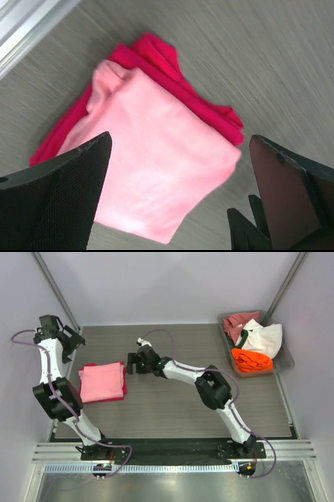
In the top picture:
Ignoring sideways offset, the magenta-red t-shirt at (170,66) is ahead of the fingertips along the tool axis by 16 centimeters.
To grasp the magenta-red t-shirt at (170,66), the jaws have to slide left.
